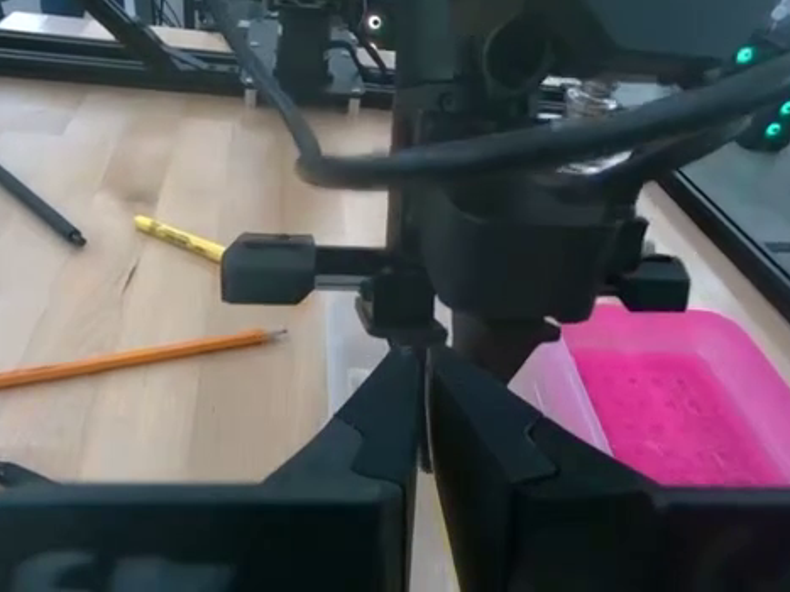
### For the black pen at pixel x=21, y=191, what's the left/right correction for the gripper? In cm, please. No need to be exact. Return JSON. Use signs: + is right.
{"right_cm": -26}

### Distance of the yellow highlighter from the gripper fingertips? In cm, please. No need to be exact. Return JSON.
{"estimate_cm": 33}

